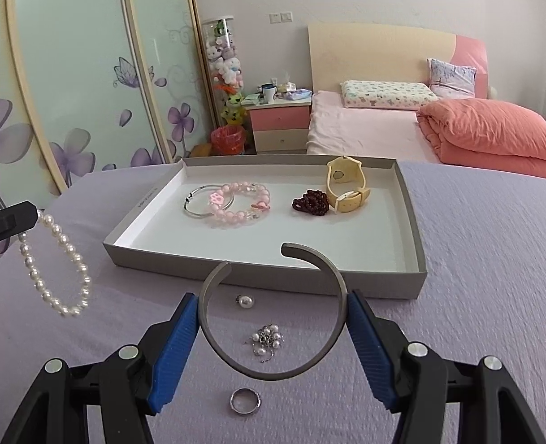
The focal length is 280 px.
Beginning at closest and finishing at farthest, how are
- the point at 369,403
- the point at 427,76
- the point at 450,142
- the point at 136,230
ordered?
the point at 369,403 → the point at 136,230 → the point at 450,142 → the point at 427,76

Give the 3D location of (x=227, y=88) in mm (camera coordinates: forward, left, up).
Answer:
(1957, 353, 1042)

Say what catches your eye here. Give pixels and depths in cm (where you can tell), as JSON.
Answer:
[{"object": "single pearl earring", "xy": [246, 301], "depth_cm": 22.9}, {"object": "dark red bead bracelet", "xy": [311, 202]}, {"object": "pink bead bracelet", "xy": [238, 204]}, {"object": "flowered wardrobe", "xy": [50, 69]}, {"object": "silver ring", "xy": [245, 401]}, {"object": "bed", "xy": [431, 132], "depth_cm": 116.4}]

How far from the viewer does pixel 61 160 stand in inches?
34.86

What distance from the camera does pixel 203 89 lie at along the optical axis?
80.93 inches

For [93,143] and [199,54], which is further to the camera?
[199,54]

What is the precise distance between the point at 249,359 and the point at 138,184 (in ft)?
1.273

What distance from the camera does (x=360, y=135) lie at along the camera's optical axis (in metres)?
1.259

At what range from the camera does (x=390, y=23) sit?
156.0cm

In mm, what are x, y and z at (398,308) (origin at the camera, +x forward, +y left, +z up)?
(206, -105, -72)

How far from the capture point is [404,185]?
0.295m

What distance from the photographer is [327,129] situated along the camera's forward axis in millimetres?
1344

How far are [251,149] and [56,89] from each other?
5.107 ft

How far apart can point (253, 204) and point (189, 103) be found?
184.4 cm

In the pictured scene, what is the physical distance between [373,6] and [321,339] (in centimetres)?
227.5

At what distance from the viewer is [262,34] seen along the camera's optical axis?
1.812 m

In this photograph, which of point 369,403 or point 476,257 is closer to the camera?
point 369,403

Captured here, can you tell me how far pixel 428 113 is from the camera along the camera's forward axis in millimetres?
1158
